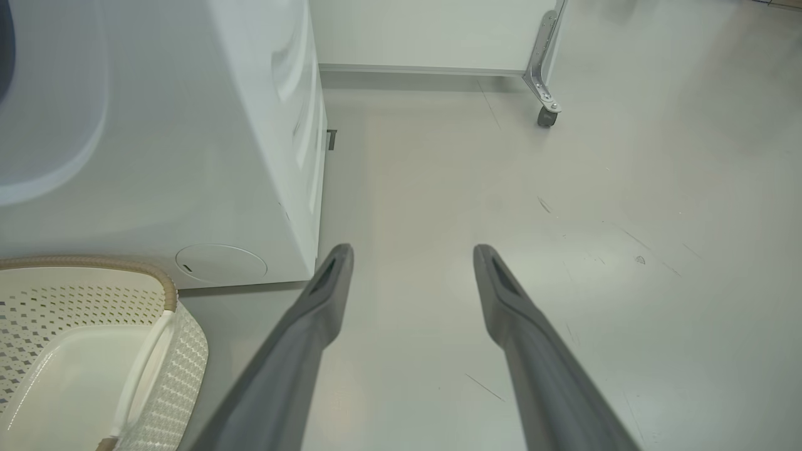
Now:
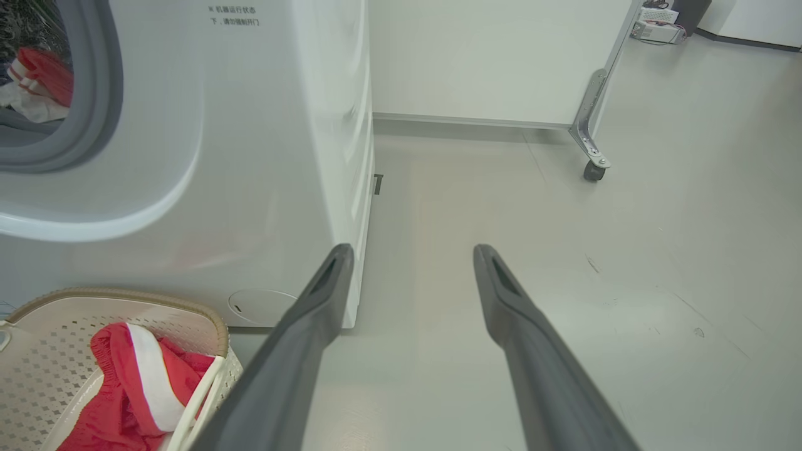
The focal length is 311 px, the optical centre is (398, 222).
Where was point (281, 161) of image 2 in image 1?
[198, 94]
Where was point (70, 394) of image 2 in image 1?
[21, 371]
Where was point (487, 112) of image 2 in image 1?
[441, 59]
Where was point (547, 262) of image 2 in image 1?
[501, 206]
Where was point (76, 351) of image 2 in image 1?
[19, 327]
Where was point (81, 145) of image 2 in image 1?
out of view
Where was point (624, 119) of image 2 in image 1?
[577, 66]
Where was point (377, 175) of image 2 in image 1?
[330, 131]
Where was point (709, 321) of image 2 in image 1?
[649, 249]
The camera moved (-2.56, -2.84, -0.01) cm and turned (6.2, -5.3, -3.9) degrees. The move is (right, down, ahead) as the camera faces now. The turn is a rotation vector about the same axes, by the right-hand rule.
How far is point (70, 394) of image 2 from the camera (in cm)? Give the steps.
In image 1: (21, 371)
Lens distortion: too large to triangulate
Estimated depth ≈ 36.9 cm
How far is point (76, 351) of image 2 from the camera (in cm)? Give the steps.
In image 1: (19, 327)
Lens distortion: too large to triangulate
Estimated depth ≈ 37.5 cm
